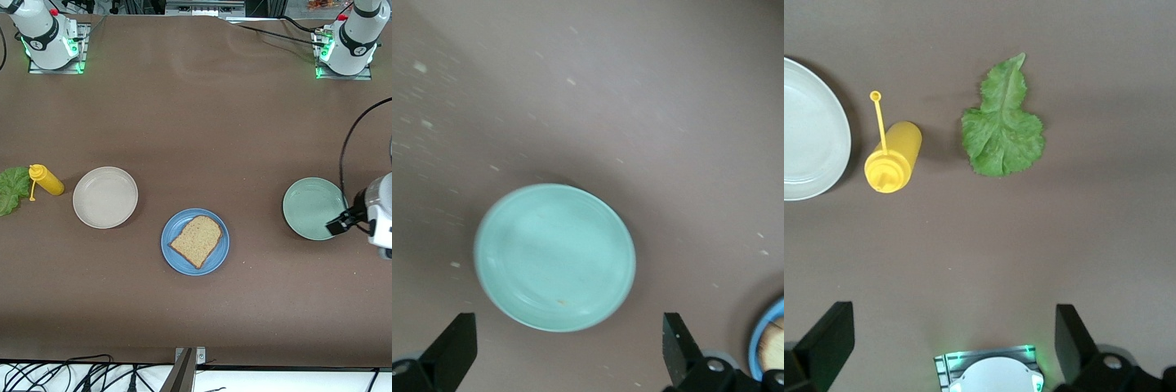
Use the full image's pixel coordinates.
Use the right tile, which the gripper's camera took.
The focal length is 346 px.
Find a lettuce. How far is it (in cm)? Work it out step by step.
Pixel: (1001, 132)
Edge pixels: (987, 73), (1012, 172)
Size in the image = sqrt((1012 - 987)^2 + (172 - 73)^2) = 102 px
Actual size ≈ 14.3 cm
Distance = focal length * actual size / size in the image = 346 * 14.3 / 102 = 48.5 cm
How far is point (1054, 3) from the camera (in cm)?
42.7
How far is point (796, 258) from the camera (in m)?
0.559
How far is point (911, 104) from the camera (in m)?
0.469
